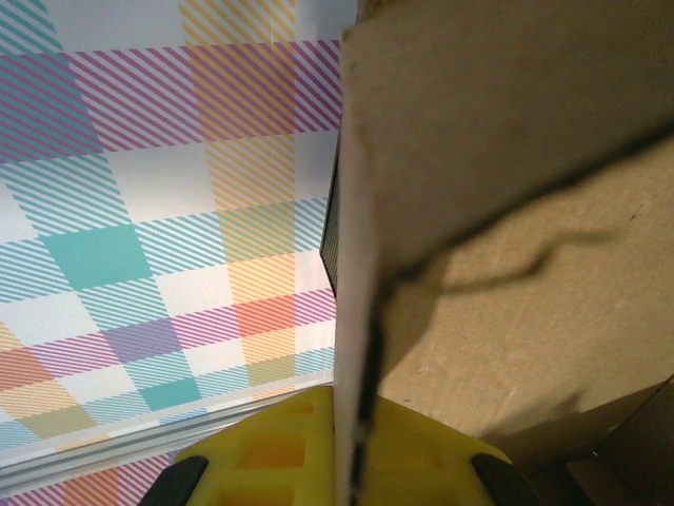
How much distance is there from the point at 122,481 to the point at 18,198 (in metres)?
0.59

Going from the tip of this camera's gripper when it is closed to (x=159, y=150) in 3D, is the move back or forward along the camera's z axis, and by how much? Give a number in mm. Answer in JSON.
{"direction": "forward", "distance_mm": 291}

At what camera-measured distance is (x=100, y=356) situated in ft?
1.90

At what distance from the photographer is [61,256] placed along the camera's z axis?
0.44m

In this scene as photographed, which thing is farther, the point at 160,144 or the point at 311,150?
the point at 311,150

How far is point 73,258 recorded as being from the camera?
443 mm

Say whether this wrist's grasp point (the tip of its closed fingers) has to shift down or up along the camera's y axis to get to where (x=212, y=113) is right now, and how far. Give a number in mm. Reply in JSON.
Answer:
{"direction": "up", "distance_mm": 163}

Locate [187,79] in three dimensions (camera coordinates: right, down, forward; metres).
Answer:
(-0.121, -0.147, 0.345)

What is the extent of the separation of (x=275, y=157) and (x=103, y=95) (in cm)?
16.0

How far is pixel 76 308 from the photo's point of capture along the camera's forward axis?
0.50 meters

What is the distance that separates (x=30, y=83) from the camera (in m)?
0.31

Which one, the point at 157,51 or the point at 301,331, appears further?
the point at 301,331

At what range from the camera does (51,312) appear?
49.0cm

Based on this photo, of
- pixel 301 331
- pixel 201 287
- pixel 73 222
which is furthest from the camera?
pixel 301 331

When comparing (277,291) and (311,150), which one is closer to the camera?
(311,150)

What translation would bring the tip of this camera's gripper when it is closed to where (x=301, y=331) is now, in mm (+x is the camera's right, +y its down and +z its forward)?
(-52, 92, 591)

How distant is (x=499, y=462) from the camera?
0.06m

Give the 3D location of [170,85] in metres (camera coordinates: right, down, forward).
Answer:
(-0.136, -0.141, 0.345)

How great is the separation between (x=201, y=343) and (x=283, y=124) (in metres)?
0.38

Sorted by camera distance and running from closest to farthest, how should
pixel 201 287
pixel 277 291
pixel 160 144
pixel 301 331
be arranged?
1. pixel 160 144
2. pixel 201 287
3. pixel 277 291
4. pixel 301 331

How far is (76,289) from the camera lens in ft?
1.56

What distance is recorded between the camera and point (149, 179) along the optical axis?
403mm

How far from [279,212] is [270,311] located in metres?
0.19

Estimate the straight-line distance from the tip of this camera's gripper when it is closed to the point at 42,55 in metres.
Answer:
0.35

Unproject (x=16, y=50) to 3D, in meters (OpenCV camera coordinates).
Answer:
(-0.228, -0.147, 0.296)

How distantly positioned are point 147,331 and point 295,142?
0.34 m

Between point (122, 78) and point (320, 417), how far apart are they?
34.8 cm
